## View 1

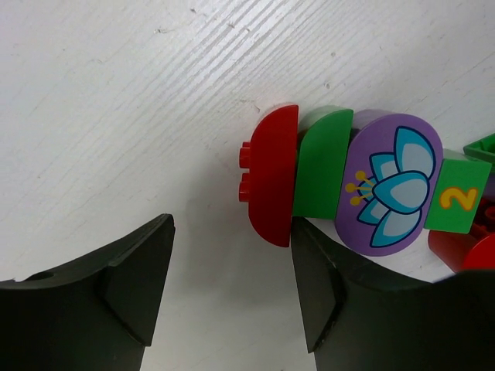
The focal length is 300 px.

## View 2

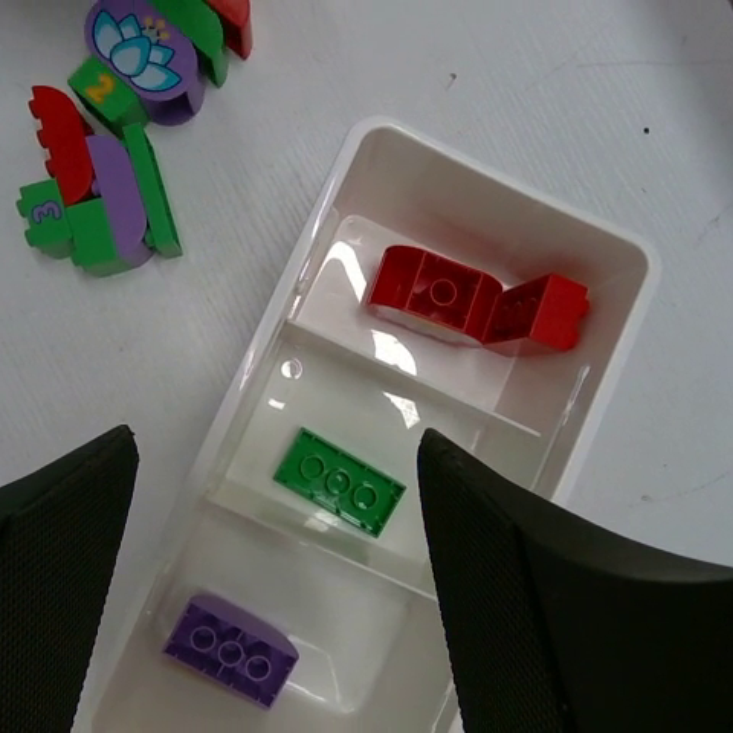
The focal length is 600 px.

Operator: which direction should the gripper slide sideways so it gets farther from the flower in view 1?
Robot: left
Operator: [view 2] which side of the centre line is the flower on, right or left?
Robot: left
